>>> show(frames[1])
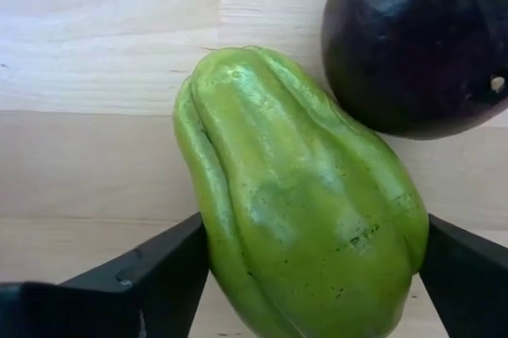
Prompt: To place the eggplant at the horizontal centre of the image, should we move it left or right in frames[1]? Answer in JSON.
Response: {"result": "left"}

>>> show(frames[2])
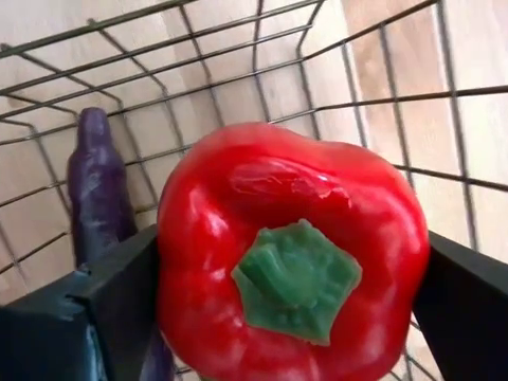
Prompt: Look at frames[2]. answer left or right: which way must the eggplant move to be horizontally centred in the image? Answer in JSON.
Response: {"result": "right"}

